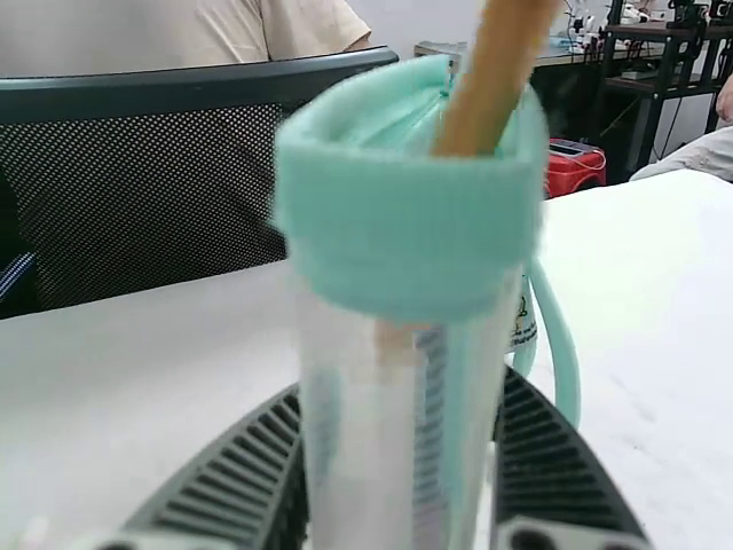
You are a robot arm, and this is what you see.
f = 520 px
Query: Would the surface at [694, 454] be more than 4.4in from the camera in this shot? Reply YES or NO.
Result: YES
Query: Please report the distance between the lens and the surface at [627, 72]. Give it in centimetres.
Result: 191.7cm from the camera.
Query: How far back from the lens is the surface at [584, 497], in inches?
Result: Maybe 3.3in.
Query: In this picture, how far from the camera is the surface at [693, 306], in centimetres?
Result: 39.3cm.
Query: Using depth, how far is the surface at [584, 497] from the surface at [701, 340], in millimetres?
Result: Just about 334mm.
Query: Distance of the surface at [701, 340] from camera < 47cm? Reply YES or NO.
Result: YES
